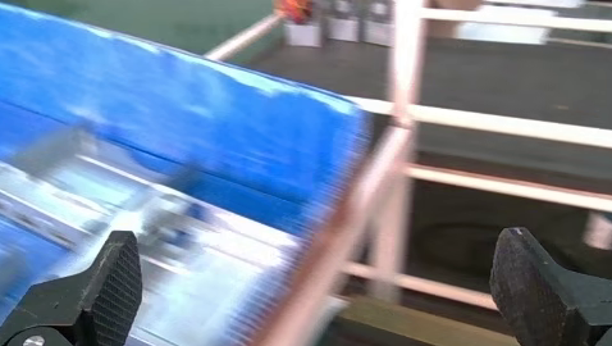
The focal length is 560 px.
Say the depth of the spot at pixel (65,190).
Options: 165.2cm | 41.2cm | 330.7cm | 82.5cm
-> 41.2cm
Say the depth of the spot at pixel (115,319).
Options: 26.1cm | 12.8cm
-> 12.8cm
Say the depth of the spot at pixel (535,268).
Options: 25.5cm | 13.4cm | 48.6cm
-> 13.4cm
Say the depth of the spot at pixel (211,199).
Options: 42.3cm | 61.1cm | 29.3cm
-> 42.3cm
Say the depth of the spot at pixel (512,241).
Options: 14.8cm | 9.3cm
-> 14.8cm
Say the depth of the spot at pixel (127,45).
Options: 65.9cm | 43.9cm
-> 43.9cm
what is distance of the spot at pixel (246,244) to the camera
Options: 35.3cm | 65.1cm
-> 35.3cm
